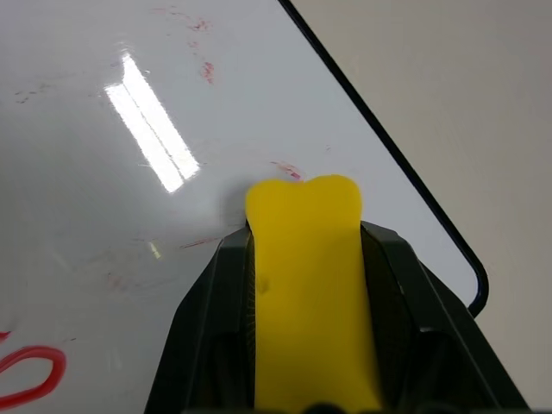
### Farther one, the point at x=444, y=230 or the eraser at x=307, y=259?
the point at x=444, y=230

